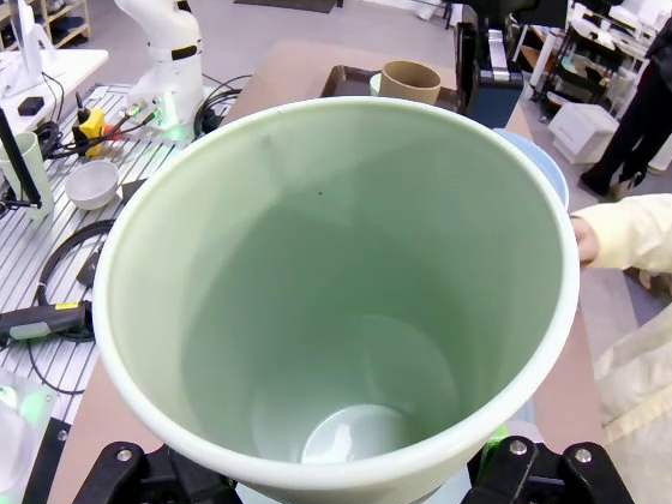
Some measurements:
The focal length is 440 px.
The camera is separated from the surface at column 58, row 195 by 76.1 centimeters.
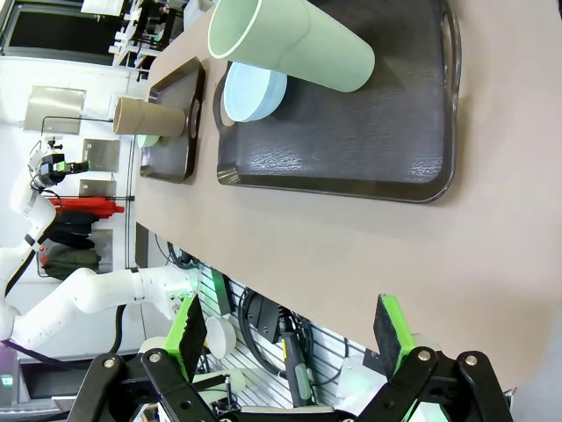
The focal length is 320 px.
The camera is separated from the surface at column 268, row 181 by 42.6 centimeters.
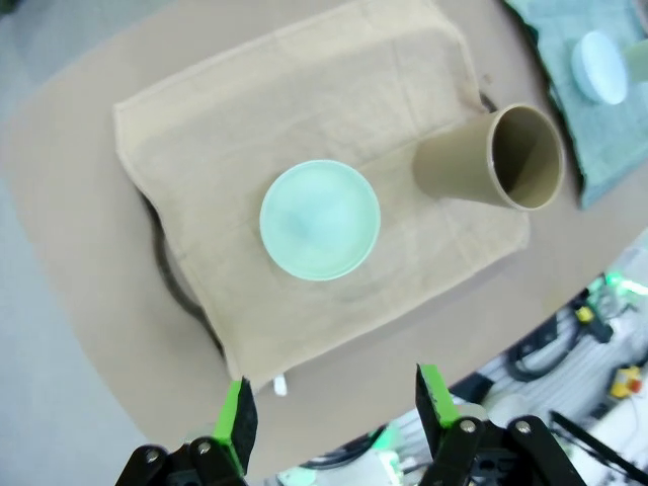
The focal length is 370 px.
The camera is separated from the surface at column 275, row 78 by 36.2 centimeters.
